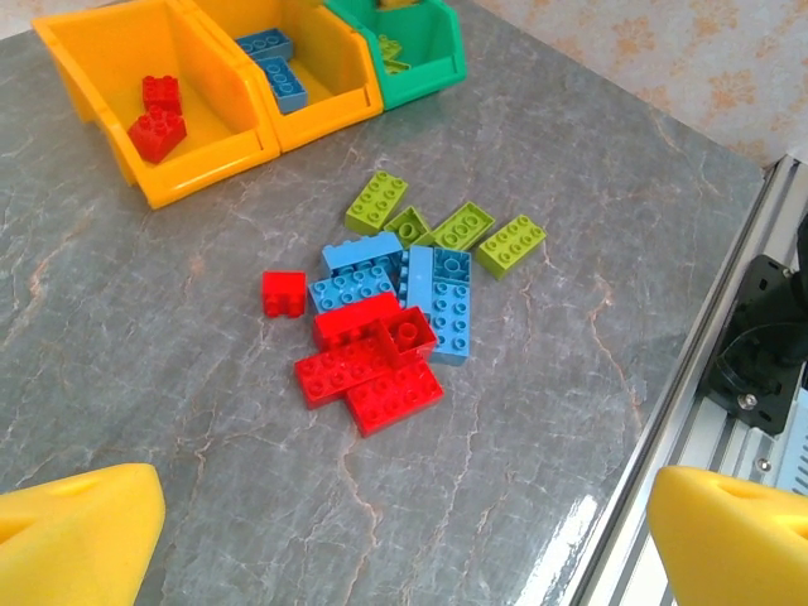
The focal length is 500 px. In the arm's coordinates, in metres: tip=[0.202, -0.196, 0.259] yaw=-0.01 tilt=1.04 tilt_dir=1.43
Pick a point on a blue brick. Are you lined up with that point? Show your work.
Blue brick: pixel (332, 293)
Where the gripper would land if lowered vertically: (324, 581)
Offset right in the image ≈ -0.011 m
Offset up in the image ≈ 0.194 m
Image right, in the arm's axes = (cos(yaw), sin(yaw)) = (cos(-0.01), sin(-0.01)) = (1.000, -0.010)
Image up, in the arm's axes = (-sin(yaw), cos(yaw)) = (0.010, 1.000)
Move = offset right · image right + offset up · image up = -0.011 · (1.000, -0.010) + 0.194 · (0.010, 1.000) = (-0.009, 0.194) m
New position = tip + move = (0.202, -0.196) + (-0.009, 0.194) = (0.193, -0.002) m
Distance to move = √((-0.009)² + 0.194²) = 0.194 m
Lined up (within 0.02 m)? 0.194 ≥ 0.02, so no
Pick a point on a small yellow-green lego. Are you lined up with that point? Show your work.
Small yellow-green lego: pixel (520, 236)
Where the gripper would land if lowered vertically: (324, 581)
Offset right in the image ≈ 0.153 m
Offset up in the image ≈ 0.275 m
Image right, in the arm's axes = (cos(yaw), sin(yaw)) = (cos(-0.01), sin(-0.01)) = (1.000, -0.010)
Image up, in the arm's axes = (-sin(yaw), cos(yaw)) = (0.010, 1.000)
Move = offset right · image right + offset up · image up = 0.153 · (1.000, -0.010) + 0.275 · (0.010, 1.000) = (0.156, 0.273) m
New position = tip + move = (0.202, -0.196) + (0.156, 0.273) = (0.358, 0.077) m
Distance to move = √(0.156² + 0.273²) = 0.314 m
Lined up (within 0.02 m)? 0.314 ≥ 0.02, so no
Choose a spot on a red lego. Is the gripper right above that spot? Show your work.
Red lego: pixel (284, 287)
Where the gripper would land if lowered vertically: (324, 581)
Offset right in the image ≈ -0.046 m
Offset up in the image ≈ 0.189 m
Image right, in the arm's axes = (cos(yaw), sin(yaw)) = (cos(-0.01), sin(-0.01)) = (1.000, -0.010)
Image up, in the arm's axes = (-sin(yaw), cos(yaw)) = (0.010, 1.000)
Move = offset right · image right + offset up · image up = -0.046 · (1.000, -0.010) + 0.189 · (0.010, 1.000) = (-0.044, 0.189) m
New position = tip + move = (0.202, -0.196) + (-0.044, 0.189) = (0.158, -0.007) m
Distance to move = √((-0.044)² + 0.189²) = 0.194 m
Lined up (within 0.02 m)? 0.194 ≥ 0.02, so no
